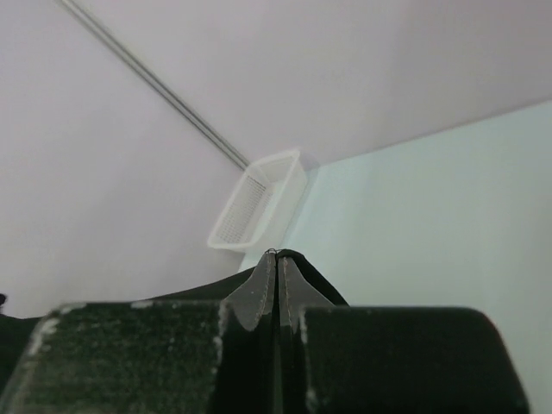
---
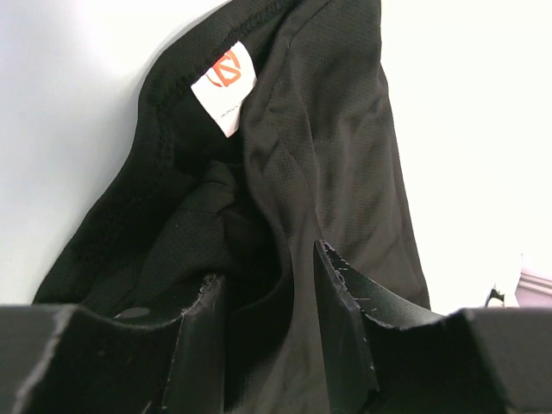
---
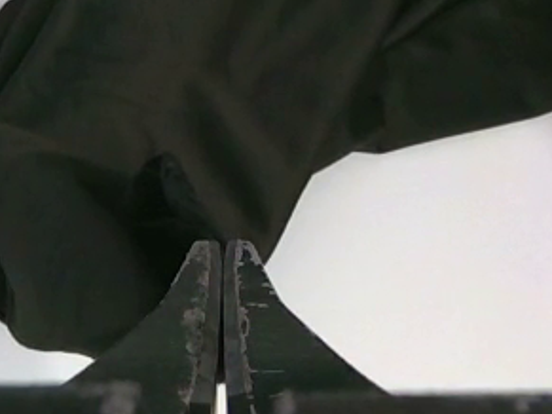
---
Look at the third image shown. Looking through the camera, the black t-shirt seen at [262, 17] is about 15.4 in away.
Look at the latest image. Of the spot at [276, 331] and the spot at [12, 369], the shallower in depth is the spot at [276, 331].
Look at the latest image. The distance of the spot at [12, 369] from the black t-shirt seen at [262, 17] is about 8.5 in.
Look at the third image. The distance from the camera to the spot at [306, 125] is 15.0 in.
